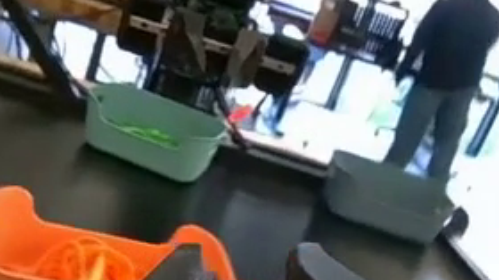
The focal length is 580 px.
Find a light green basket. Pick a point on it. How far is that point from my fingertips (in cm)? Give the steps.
Where the fingertips would meet: at (257, 276), depth ~ 10.9 cm
Light green basket: at (150, 154), depth ~ 63.8 cm
Ahead = object depth - fingertip depth = 63.8 - 10.9 = 52.9 cm
Right of the fingertips ~ -6.7 cm
Down from the fingertips ~ -4.5 cm
Total distance = sqrt(ahead**2 + right**2 + down**2) = sqrt(52.9**2 + (-6.7)**2 + (-4.5)**2) = 53.5 cm
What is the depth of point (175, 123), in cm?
72.8
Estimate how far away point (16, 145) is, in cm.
58.1
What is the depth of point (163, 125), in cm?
72.9
